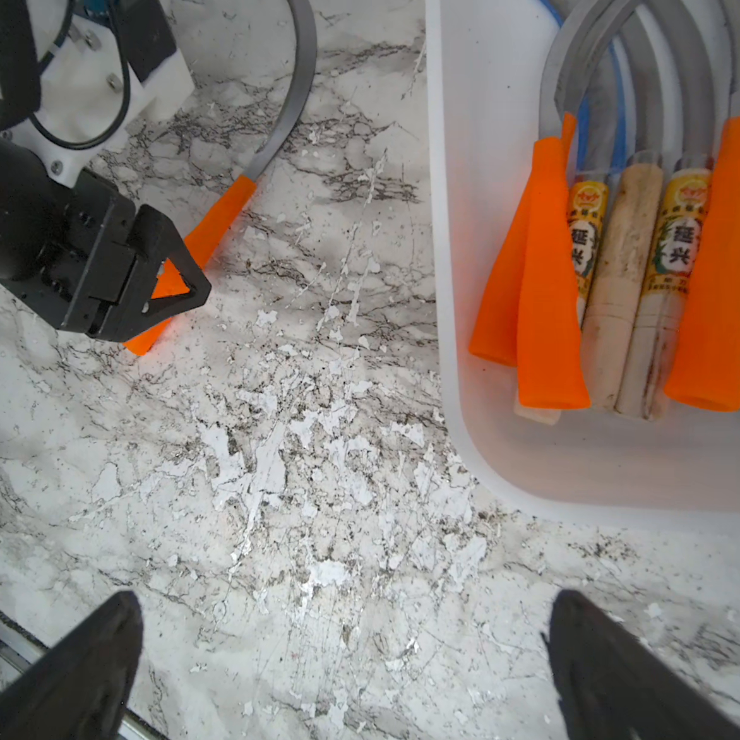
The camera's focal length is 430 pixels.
Right now, the white storage box near (460, 394) is 12.3 cm from the gripper tips.
